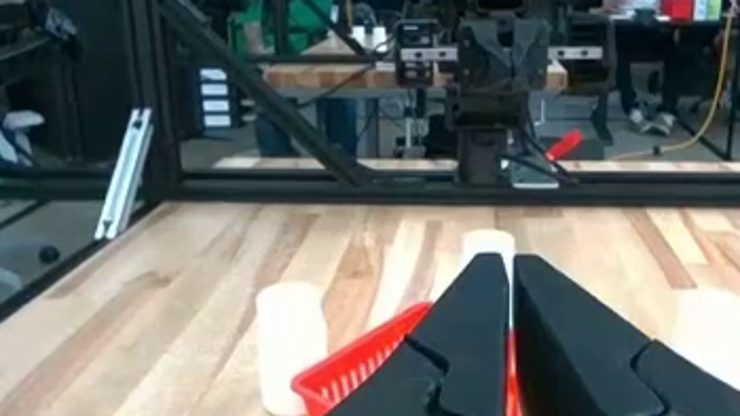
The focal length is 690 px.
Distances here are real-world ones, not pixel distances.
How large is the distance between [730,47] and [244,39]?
11.368ft

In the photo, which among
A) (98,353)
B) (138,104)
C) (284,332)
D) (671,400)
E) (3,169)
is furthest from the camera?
(3,169)

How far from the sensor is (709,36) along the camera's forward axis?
4268 millimetres

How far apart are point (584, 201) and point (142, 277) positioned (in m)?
0.453

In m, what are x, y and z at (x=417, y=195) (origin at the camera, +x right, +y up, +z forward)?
(0.056, 0.015, 0.773)

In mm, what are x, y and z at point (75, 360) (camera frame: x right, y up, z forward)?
(-196, -102, 496)

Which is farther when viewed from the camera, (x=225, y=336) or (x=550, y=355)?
(x=225, y=336)

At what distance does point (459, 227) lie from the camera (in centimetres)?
70.1

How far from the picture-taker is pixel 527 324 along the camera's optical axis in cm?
8.8

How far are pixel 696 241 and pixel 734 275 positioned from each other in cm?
7.8

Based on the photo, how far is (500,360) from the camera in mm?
70

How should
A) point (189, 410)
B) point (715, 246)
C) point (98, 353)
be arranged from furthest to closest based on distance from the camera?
1. point (715, 246)
2. point (98, 353)
3. point (189, 410)

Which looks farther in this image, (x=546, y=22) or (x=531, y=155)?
(x=531, y=155)

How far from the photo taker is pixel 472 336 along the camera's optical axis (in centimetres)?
7.5

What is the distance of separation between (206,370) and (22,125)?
2.355m

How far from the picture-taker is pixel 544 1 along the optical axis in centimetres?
57.2

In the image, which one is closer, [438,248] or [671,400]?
[671,400]

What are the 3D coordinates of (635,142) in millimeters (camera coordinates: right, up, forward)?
(1639, 403, 4057)

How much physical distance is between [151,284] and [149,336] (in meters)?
0.095

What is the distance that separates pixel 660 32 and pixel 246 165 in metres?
4.136

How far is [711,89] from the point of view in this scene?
4436mm

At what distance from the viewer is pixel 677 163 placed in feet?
2.797

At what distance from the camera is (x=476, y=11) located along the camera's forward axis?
1.891 ft
